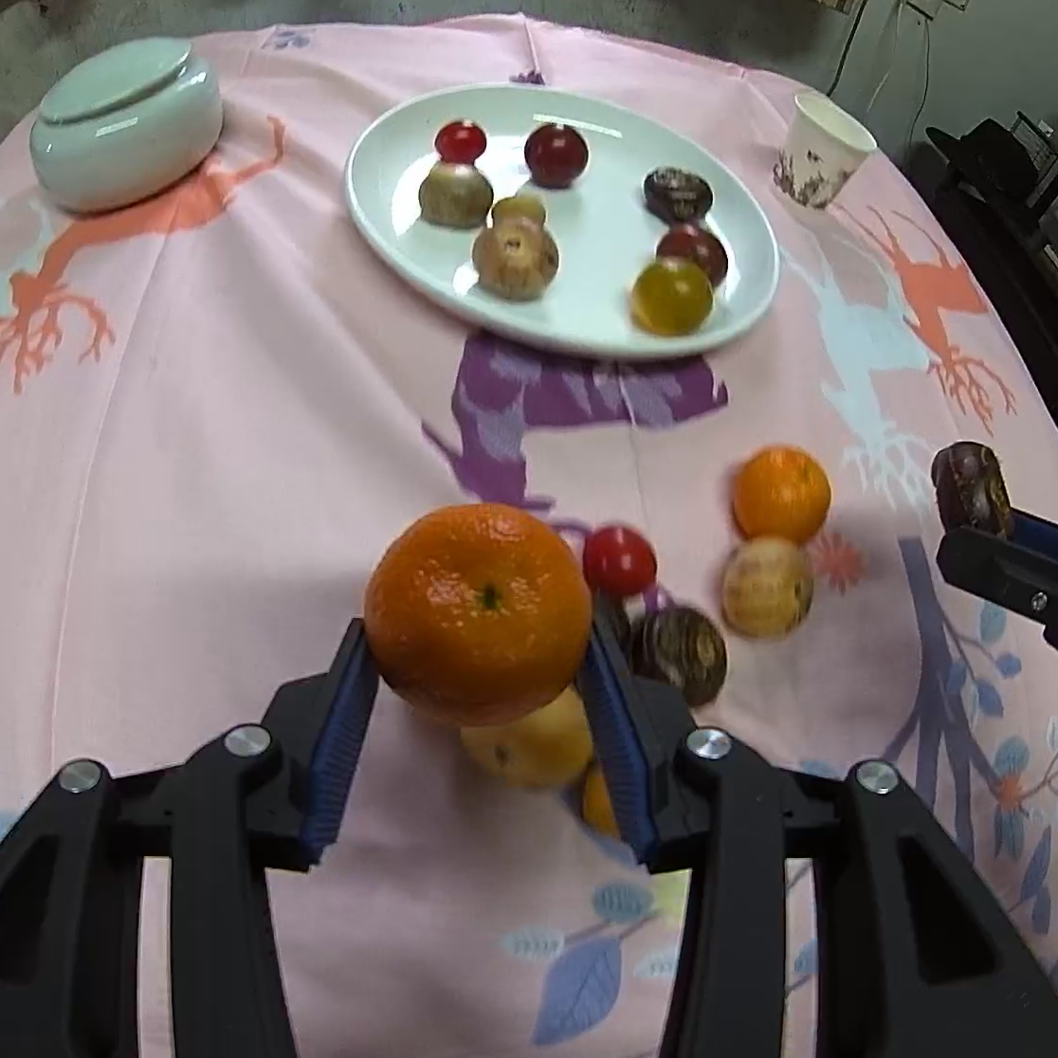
If you rotated the image a half turn, which side of the paper cup would the small orange seen at (478, 602) be on, left or right? Right
If the paper cup is handed over to where the small orange seen at (478, 602) sits, which way does it travel in the image, left or right? Left
To look directly at the white bowl seen at (136, 115), should a person facing the camera head-on turn left or right? Right
